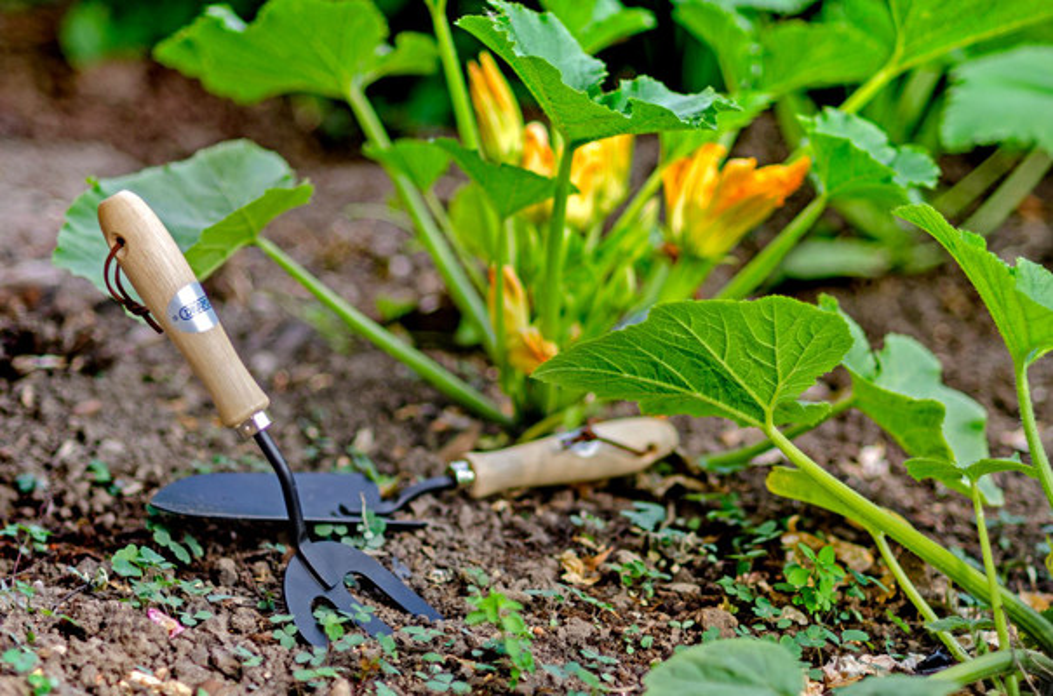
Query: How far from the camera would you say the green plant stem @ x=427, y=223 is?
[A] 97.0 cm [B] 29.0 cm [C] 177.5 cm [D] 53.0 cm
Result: A
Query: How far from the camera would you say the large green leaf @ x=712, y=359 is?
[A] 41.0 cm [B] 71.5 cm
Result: B
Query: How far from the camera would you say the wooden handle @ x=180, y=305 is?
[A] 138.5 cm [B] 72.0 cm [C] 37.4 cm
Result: B
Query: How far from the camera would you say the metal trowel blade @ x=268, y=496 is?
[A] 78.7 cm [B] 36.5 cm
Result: A
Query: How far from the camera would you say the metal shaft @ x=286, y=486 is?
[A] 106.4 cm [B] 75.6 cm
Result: B
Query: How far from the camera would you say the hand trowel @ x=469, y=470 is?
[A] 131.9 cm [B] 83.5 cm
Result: B
